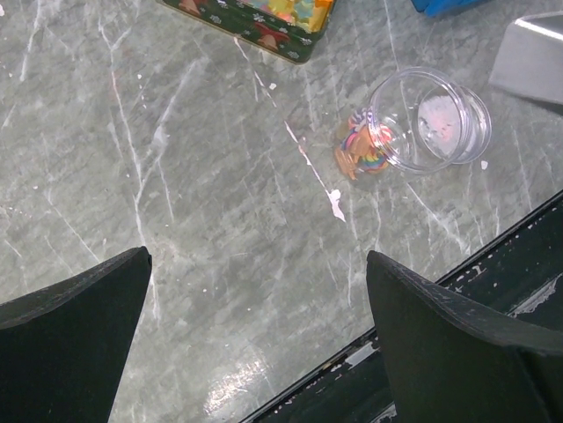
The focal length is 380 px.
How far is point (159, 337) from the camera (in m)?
0.336
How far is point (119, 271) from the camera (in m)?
0.120
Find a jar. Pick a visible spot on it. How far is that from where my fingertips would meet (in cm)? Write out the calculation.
Where the fingertips would meet: at (256, 258), depth ≈ 14.9 cm
Jar: at (419, 131), depth ≈ 40.1 cm
Forward = object depth - fingertip depth = 40.1 - 14.9 = 25.2 cm
Right of the fingertips ≈ 16.2 cm
Down from the fingertips ≈ -10.4 cm
Distance = √(forward² + right² + down²) = √(25.2² + 16.2² + (-10.4)²) = 31.7 cm
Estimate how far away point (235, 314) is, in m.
0.350
